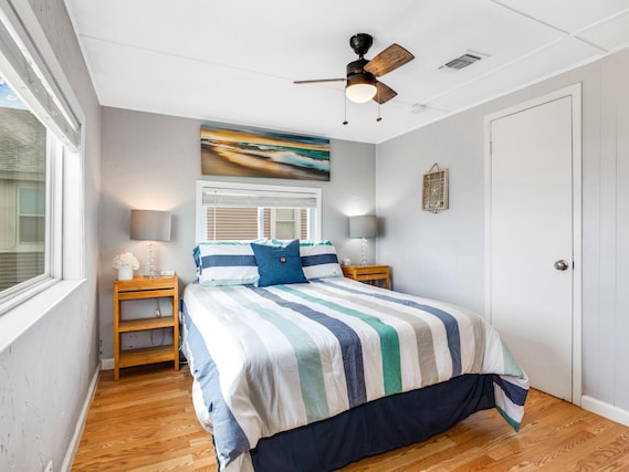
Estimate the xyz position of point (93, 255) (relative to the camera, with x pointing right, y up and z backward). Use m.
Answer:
(-1.70, -0.15, -2.80)

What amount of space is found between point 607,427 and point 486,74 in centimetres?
249

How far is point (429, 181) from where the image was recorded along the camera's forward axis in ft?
12.1

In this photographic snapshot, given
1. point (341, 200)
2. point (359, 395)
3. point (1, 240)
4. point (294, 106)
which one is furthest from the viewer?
point (341, 200)

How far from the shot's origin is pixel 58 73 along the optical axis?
1617 millimetres

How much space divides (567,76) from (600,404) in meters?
2.25

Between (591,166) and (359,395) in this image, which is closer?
(359,395)

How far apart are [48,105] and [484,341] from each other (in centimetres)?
249

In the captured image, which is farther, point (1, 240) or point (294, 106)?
point (294, 106)

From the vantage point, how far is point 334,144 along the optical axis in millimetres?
4299

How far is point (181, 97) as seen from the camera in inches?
122

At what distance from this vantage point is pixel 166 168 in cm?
351

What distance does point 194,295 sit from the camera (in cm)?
285

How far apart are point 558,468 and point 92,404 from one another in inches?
114

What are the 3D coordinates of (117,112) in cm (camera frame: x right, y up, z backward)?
(-180, 113, -332)

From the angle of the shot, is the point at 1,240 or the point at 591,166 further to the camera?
the point at 591,166

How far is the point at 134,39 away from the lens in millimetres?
2204

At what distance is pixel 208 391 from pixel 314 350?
1.64 ft

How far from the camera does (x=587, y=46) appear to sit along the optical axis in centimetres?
220

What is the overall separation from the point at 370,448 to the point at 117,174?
3058 millimetres

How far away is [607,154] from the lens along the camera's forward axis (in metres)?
2.26

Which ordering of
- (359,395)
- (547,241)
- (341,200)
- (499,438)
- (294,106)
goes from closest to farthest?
(359,395) < (499,438) < (547,241) < (294,106) < (341,200)

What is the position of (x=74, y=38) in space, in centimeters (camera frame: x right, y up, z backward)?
(-137, 113, -208)
